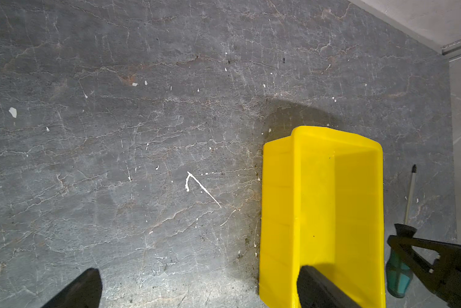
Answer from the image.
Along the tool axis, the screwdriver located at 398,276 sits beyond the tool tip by 0.157 m.
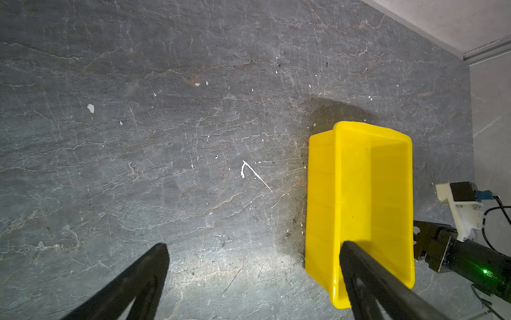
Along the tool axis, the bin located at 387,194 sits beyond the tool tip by 0.210 m.
